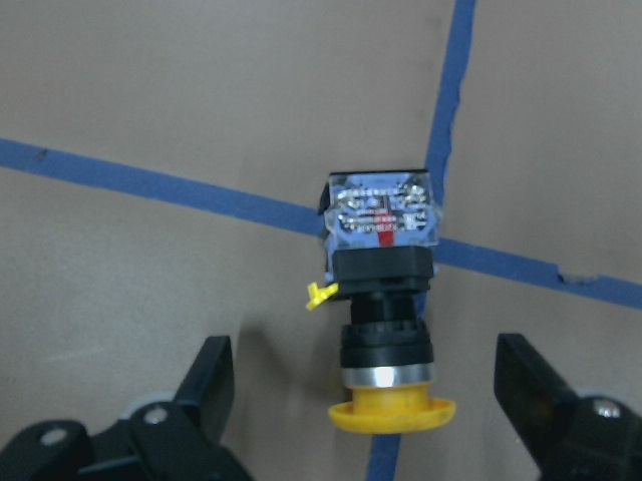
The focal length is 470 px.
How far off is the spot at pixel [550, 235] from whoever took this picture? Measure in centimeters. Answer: Close to 18.2 cm.
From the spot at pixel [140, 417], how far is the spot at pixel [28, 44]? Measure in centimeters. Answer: That's roughly 14.7 cm.
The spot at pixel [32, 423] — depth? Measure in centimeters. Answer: That's 15.0 cm.
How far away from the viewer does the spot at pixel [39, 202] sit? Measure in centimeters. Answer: Approximately 16.1 cm.
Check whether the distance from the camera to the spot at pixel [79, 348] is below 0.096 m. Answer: no
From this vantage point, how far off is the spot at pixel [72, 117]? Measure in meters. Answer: 0.168 m from the camera.
